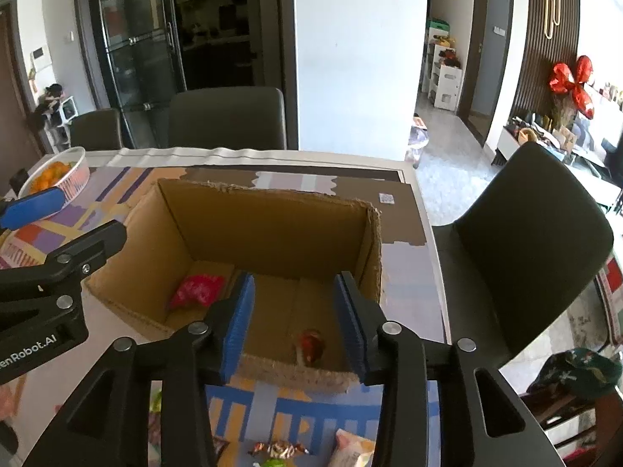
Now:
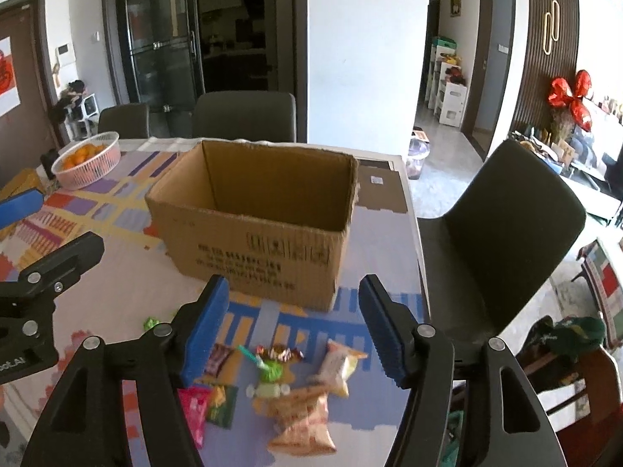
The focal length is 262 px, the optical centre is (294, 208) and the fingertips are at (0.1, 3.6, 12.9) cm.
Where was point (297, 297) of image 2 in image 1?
[299, 377]
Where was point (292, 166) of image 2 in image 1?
[285, 214]
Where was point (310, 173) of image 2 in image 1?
[310, 223]
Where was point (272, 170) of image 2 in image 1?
[258, 217]
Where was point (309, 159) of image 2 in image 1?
[308, 207]
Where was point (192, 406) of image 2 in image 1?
out of view
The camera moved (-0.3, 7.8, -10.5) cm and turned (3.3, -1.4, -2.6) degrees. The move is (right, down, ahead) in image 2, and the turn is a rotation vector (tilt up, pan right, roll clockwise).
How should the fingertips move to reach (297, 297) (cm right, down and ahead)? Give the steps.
Same point in image 1: (299, 377)
Lens distortion: too large to triangulate
Estimated depth ≈ 30.3 cm
Right of the camera ≈ 0.5 cm
Down from the camera ≈ 10.8 cm
Offset = (right, down, depth) − fingertips = (0.5, 10.8, 30.3) − (0.1, 3.6, 12.9) = (0.4, 7.2, 17.4) cm
If I closed now, would that point be between the fingertips? no
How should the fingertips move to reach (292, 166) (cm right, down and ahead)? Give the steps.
Same point in image 1: (285, 214)
Lens distortion: small
Without the rotation = (285, 214) rotated by (-3.3, 1.4, 2.6) degrees = (291, 229)
Disparity in y = 229 − 166 = 63 px
Pixels from centre = 229 − 208 = 21 px
Depth = (focal length × move down − pixels from centre × move ahead) / disparity = (262 × 7.8 − 21 × (-10.5)) / 63 = (2043.6 − (-220.5)) / 63 = 2264.1 / 63 = 35.9 cm
Right of the camera = (x − centre x) × depth / focal length = (292 − 294) × 35.9 / 262 = -0.3 cm
Down from the camera = (y − centre y) × depth / focal length = (166 − 208) × 35.9 / 262 = -5.8 cm
Offset = (right, down, depth) − fingertips = (-0.3, -5.8, 35.9) − (0.1, 3.6, 12.9) = (-0.4, -9.4, 23.0) cm
If I closed now, would that point be between the fingertips? no
